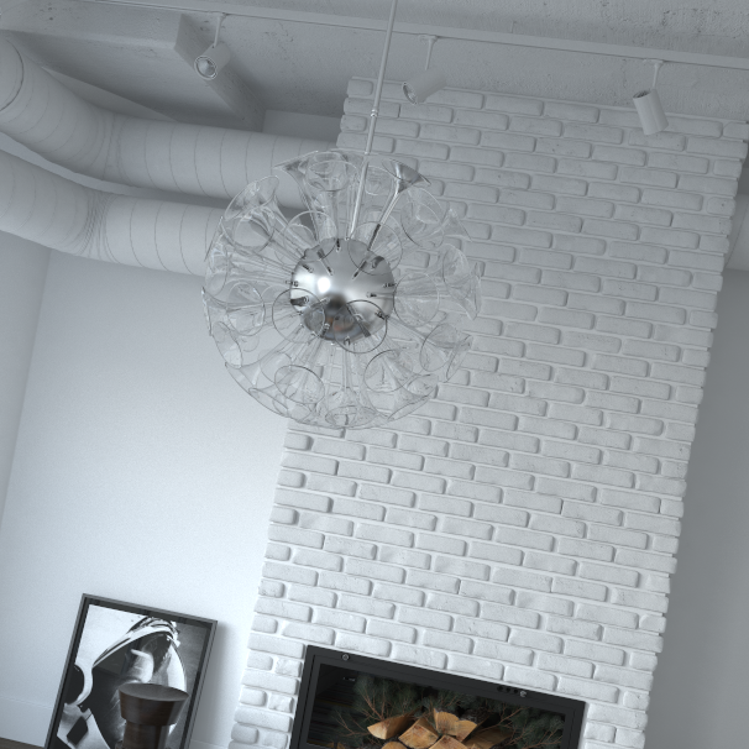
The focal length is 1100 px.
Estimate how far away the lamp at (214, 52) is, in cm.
398.6
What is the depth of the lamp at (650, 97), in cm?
372.7
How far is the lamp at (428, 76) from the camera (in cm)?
385.7
